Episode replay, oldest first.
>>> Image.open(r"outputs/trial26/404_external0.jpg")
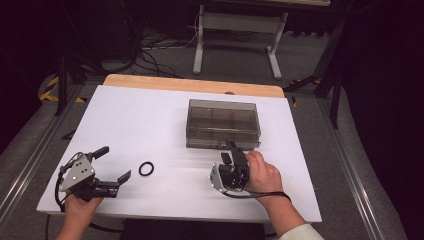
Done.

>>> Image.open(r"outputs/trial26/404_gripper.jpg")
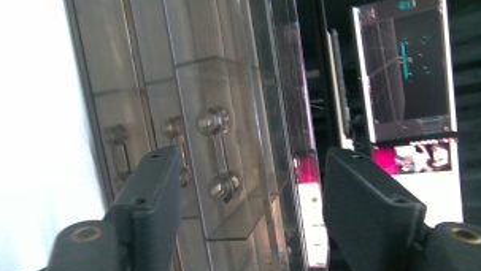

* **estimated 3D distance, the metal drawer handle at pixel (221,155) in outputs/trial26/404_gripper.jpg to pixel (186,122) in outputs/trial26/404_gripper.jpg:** 2 centimeters
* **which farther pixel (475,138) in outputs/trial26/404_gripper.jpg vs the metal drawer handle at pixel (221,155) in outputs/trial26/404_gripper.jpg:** pixel (475,138) in outputs/trial26/404_gripper.jpg
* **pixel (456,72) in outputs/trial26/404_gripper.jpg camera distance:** 190 centimeters
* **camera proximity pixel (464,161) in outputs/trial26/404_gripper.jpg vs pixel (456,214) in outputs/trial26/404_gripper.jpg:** pixel (456,214) in outputs/trial26/404_gripper.jpg
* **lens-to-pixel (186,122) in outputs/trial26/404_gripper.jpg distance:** 16 centimeters
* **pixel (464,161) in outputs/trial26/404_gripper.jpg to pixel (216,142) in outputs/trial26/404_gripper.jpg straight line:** 218 centimeters
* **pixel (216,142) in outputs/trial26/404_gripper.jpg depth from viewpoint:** 16 centimeters
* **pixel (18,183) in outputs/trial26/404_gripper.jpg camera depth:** 14 centimeters
